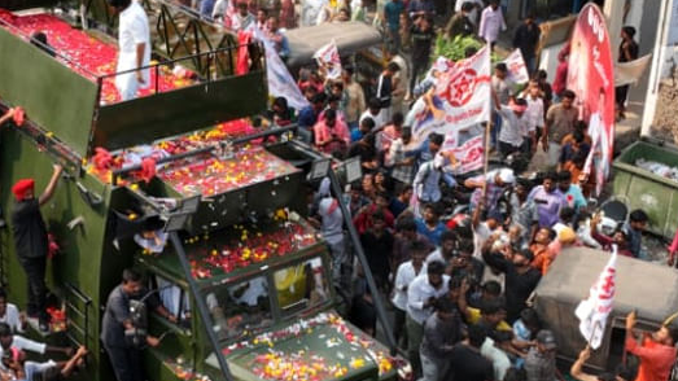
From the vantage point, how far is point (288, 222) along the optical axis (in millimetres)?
9901

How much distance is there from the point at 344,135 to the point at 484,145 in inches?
70.8

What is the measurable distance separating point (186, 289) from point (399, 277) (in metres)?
2.88

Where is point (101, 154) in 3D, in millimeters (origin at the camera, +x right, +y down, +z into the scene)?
(-1954, -289, 9423)

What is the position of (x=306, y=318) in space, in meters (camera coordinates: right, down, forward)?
(-0.28, 1.04, 9.65)

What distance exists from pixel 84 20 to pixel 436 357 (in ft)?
20.1

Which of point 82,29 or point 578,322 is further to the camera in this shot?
point 82,29

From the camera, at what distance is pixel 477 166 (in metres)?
13.5

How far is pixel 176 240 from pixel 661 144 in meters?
8.13

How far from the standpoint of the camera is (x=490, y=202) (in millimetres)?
13707

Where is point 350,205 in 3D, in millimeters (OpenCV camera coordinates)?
(108, 154, 12501)

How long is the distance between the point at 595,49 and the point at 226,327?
6.26 metres

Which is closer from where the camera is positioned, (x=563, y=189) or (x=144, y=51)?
(x=144, y=51)

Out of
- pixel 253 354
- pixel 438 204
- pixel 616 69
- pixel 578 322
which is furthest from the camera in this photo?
pixel 616 69

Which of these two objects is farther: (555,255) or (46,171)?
(555,255)

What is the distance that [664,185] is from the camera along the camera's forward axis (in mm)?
14487

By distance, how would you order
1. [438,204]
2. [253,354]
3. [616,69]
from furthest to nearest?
[616,69]
[438,204]
[253,354]

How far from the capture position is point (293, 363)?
29.8ft

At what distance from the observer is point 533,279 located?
37.8 ft

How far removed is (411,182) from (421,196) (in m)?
1.07

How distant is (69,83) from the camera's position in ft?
31.6

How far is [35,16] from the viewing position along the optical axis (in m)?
13.8

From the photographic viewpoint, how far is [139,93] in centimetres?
1074
